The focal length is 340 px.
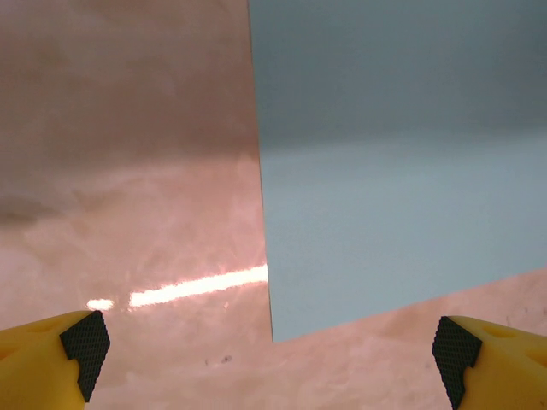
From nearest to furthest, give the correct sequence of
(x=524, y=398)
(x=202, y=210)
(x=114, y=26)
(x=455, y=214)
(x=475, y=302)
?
1. (x=524, y=398)
2. (x=114, y=26)
3. (x=202, y=210)
4. (x=455, y=214)
5. (x=475, y=302)

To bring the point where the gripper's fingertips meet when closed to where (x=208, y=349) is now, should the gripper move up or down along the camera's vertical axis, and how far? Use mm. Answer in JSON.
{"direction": "down", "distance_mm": 35}

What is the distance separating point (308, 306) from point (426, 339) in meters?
0.093

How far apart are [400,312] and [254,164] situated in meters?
0.127

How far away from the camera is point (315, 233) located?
0.540 ft

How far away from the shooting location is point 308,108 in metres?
0.146

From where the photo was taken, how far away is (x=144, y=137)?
0.129m

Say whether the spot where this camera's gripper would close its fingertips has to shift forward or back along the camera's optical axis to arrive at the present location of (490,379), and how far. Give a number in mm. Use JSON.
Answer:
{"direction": "back", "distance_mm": 22}

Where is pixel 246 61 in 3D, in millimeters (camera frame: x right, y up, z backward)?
(-8, 58, -133)

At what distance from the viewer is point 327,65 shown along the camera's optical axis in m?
0.144

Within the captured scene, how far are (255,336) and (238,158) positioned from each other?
0.297 feet

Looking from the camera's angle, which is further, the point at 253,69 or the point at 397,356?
the point at 397,356

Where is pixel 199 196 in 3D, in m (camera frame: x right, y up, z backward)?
(-0.029, 0.005, -0.142)

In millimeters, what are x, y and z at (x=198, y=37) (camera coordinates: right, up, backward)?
(-26, 64, -126)

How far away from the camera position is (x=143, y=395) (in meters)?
0.160

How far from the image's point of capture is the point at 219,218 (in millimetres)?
147

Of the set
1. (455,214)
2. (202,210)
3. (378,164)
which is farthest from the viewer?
(455,214)

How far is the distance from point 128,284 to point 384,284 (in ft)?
0.434

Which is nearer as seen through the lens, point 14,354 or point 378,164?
point 14,354

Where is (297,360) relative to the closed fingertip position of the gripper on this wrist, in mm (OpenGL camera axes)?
(16, -49, -89)

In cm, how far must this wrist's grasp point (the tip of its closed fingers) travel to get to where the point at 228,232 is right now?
6.4

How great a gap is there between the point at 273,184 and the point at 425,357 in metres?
0.159

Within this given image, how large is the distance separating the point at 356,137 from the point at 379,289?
0.086 meters

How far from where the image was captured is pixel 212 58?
0.129m

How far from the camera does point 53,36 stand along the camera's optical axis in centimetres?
11.2

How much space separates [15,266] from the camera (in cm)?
12.8
